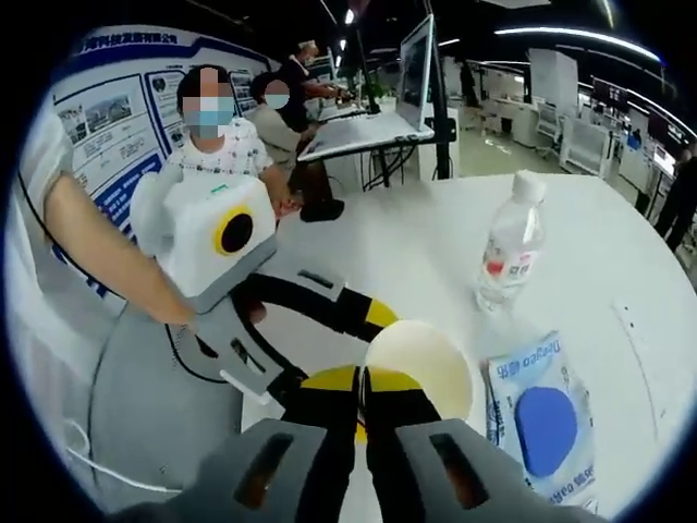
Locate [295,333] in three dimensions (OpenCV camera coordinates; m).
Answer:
(-0.084, 0.092, 0.289)

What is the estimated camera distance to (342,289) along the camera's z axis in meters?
0.158

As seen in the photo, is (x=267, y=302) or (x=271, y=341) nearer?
(x=267, y=302)

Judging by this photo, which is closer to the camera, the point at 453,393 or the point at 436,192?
the point at 453,393

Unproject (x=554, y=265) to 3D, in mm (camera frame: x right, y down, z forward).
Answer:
(328, 1, 279)

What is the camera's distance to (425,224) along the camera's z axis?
406 millimetres

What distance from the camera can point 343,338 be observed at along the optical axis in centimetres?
27.4

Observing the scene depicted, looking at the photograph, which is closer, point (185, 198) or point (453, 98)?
point (185, 198)

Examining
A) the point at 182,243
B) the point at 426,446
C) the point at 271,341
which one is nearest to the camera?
the point at 426,446

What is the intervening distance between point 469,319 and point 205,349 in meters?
0.276

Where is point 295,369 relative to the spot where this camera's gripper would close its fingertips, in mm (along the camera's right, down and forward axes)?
(-47, 4, -11)

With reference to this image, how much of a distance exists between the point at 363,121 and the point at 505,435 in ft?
2.332

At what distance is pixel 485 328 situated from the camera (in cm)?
24.3

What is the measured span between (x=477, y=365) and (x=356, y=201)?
16.50 inches

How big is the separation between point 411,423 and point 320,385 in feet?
0.136

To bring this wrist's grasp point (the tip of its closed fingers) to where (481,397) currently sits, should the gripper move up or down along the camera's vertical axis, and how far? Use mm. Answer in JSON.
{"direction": "down", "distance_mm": 84}

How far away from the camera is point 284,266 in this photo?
0.520ft

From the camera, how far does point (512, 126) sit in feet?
9.101

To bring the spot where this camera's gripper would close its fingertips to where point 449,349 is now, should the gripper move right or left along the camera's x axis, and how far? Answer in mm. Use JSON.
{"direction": "right", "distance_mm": 47}

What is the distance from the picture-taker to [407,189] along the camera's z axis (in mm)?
518

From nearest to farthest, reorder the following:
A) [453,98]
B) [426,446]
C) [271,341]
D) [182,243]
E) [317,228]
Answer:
[426,446]
[182,243]
[271,341]
[317,228]
[453,98]

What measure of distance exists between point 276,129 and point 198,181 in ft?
4.072

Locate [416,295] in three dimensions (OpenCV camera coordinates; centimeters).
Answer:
(7.8, 4.2, 30.0)

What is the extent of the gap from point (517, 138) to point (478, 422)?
170.40 inches

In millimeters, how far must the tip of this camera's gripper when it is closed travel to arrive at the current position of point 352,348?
143

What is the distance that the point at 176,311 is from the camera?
0.384 ft

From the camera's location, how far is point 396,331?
0.432 ft
